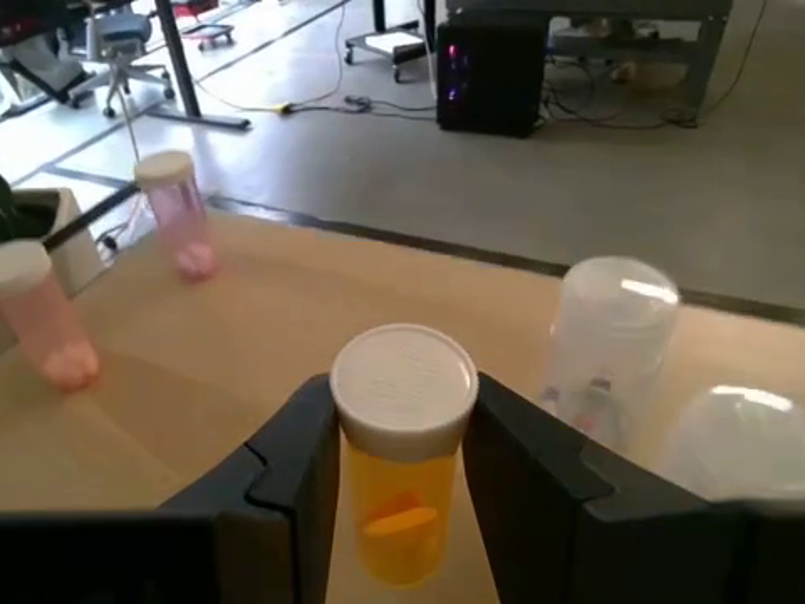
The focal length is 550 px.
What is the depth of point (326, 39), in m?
4.03
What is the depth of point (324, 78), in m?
3.43
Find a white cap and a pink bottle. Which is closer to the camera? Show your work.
White cap: pixel (403, 371), depth ≈ 9.5 cm
Pink bottle: pixel (12, 277), depth ≈ 19.2 cm
Compare the depths: 9.5 < 19.2
Closer: white cap
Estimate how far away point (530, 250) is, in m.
1.95
